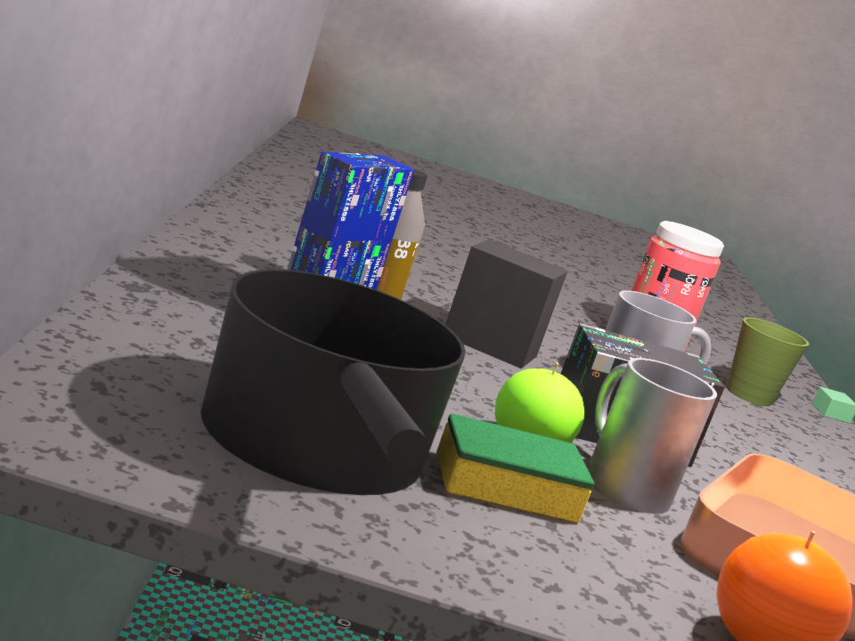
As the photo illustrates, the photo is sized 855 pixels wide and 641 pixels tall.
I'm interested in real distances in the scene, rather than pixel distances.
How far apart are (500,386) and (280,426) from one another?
35.5 centimetres

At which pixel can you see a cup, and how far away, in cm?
[763,361], 130.1 cm

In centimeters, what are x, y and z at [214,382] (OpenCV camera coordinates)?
(-14.6, 4.2, 84.4)

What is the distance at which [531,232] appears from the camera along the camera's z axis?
5.890 ft

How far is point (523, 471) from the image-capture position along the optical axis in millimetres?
870

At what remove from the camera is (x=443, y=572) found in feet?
2.497

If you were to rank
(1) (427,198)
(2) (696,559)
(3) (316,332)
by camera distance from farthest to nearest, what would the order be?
(1) (427,198) > (3) (316,332) > (2) (696,559)

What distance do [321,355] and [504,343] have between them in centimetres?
42.8

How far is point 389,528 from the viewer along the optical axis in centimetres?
79.4

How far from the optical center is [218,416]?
0.833 m

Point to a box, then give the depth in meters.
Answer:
[505,302], 1.179 meters

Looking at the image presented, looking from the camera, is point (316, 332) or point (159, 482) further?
point (316, 332)

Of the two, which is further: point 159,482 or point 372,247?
point 372,247

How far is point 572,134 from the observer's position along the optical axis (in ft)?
10.976

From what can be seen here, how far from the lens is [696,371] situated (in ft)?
3.504

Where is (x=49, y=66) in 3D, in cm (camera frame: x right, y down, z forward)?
(-23.4, -15.8, 76.5)

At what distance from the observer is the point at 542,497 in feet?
2.881

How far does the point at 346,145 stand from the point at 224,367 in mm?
1201

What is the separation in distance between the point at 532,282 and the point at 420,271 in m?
0.265
